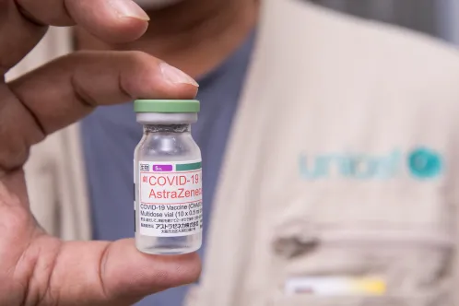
width across the glass vaccine vial at (x=167, y=179): 2.1 centimeters
3D dist the vial label at (x=170, y=198) to the green rubber cap at (x=166, y=106): 2.9 centimeters
the green rubber cap span: 2.0 centimeters
